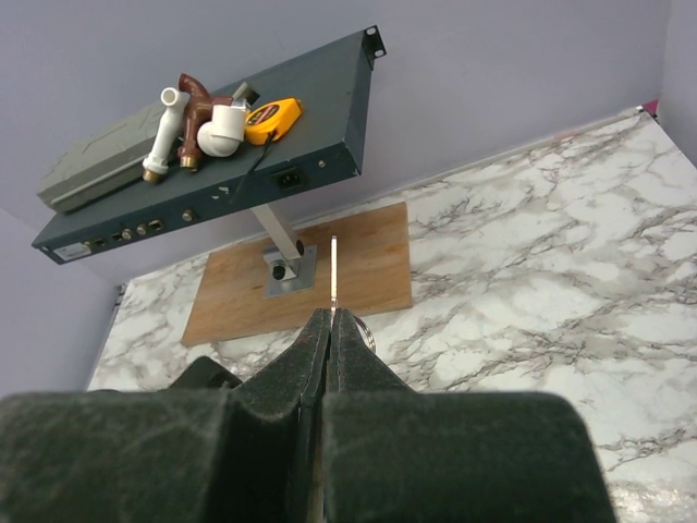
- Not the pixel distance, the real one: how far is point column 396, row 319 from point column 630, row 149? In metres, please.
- I'd say 0.460 metres.
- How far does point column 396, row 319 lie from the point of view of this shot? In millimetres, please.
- I'd estimate 654 millimetres.
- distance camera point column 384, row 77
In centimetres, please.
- I'd estimate 67.8 centimetres.
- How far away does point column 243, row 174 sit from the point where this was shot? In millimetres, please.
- Maybe 436 millimetres.
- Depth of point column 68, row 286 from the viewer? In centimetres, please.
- 92.8 centimetres.
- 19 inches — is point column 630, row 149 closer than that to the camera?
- no
